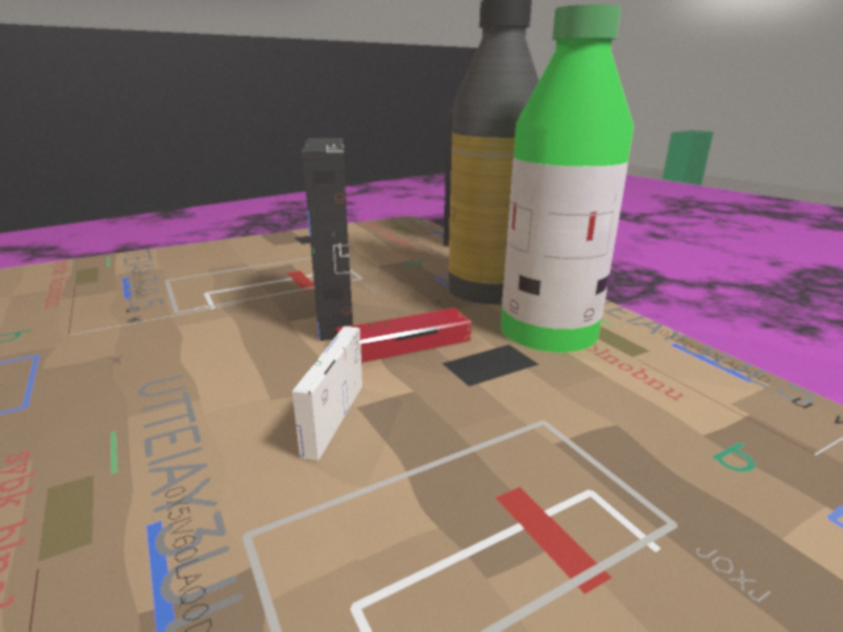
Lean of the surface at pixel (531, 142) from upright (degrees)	0°
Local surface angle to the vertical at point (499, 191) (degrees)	0°
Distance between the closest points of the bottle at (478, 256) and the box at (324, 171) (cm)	7.1 centimetres
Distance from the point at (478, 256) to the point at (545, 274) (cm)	7.4 centimetres
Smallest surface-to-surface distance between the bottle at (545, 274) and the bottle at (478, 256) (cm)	1.5 centimetres
